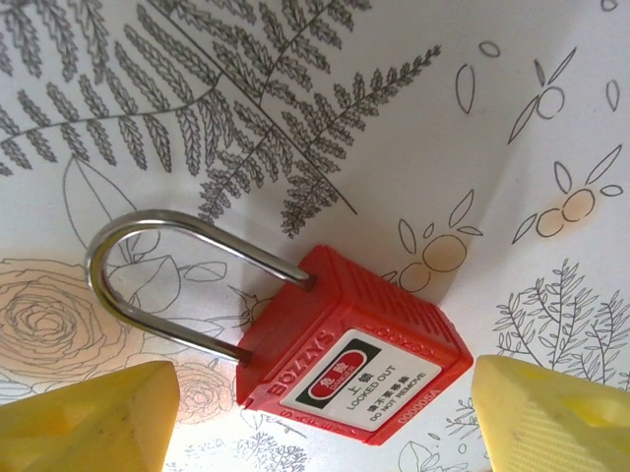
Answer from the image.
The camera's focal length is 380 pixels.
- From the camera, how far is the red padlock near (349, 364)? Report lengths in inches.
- Roughly 3 inches from the viewpoint.
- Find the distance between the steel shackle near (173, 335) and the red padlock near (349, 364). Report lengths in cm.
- Roughly 4 centimeters.
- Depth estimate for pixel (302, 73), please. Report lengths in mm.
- Estimated at 72 millimeters.
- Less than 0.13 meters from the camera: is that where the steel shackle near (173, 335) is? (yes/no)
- yes
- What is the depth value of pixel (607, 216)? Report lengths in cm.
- Approximately 10 centimeters.
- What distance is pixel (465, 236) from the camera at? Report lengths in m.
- Maybe 0.10 meters.
